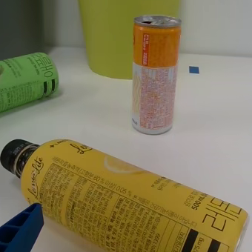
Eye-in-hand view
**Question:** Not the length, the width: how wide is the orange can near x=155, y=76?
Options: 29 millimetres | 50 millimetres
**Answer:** 50 millimetres

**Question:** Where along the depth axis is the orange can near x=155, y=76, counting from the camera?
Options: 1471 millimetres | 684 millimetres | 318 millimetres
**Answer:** 318 millimetres

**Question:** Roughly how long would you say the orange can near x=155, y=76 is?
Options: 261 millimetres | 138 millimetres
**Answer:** 138 millimetres

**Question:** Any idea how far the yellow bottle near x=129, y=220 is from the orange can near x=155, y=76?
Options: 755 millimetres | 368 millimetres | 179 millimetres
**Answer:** 179 millimetres

